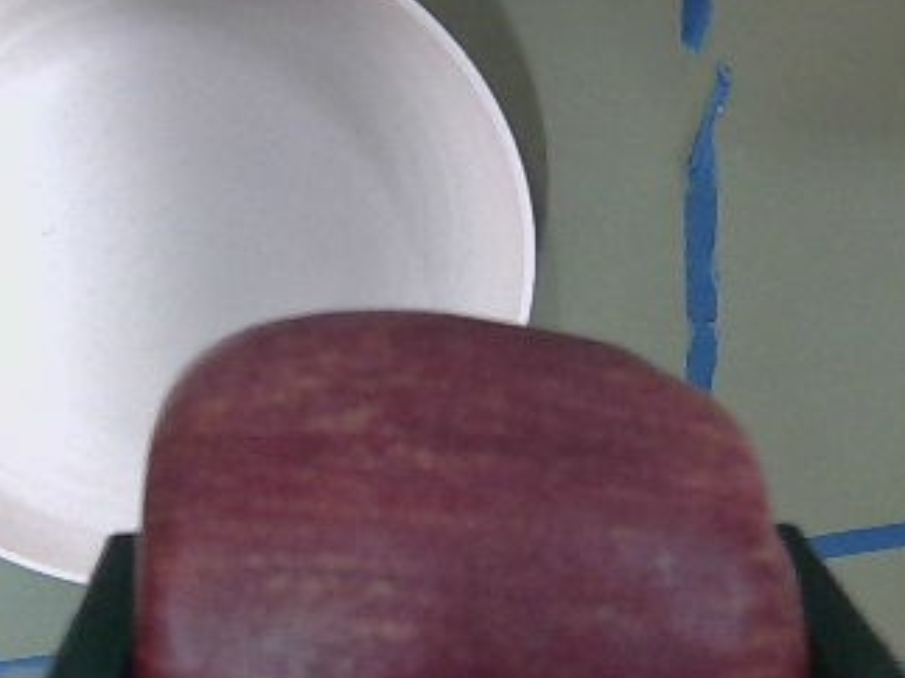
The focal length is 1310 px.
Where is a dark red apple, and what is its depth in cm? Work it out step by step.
Location: (474, 642)
Edges: (138, 631), (802, 631)
Apparent span = 802 - 138 = 664 px
True span ≈ 6.2 cm
Distance from the camera = focal length · true span / apparent span = 1310 · 6.2 / 664 = 12.2 cm
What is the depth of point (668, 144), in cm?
37.4
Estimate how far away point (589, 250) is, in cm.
38.5
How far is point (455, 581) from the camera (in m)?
0.120
